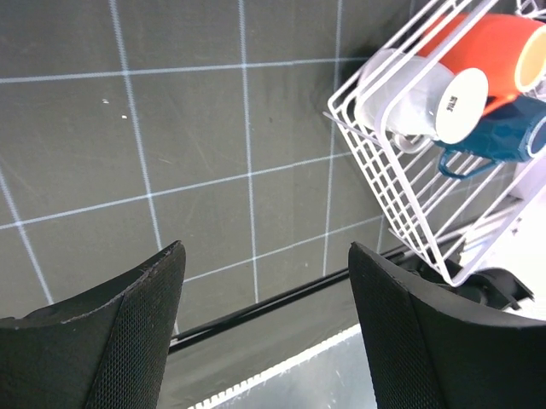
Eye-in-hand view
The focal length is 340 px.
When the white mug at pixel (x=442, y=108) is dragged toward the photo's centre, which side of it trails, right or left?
right
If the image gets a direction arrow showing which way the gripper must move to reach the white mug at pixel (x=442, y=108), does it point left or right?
right
